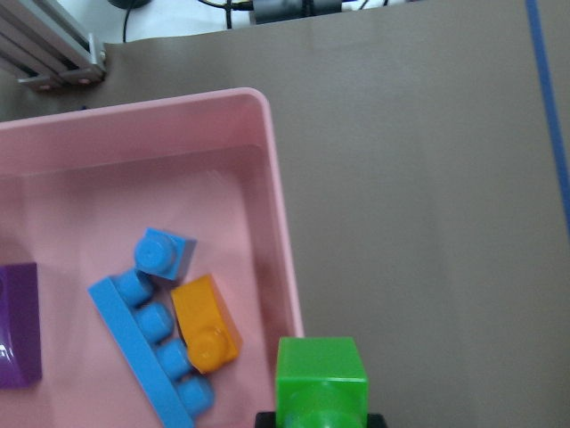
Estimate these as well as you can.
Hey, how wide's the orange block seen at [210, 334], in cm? 3.8 centimeters
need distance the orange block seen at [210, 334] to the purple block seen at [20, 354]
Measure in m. 0.152 meters
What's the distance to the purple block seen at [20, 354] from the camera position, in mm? 314 millimeters
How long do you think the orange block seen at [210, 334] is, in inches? 2.7 inches
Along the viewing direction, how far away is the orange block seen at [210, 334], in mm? 295 millimeters
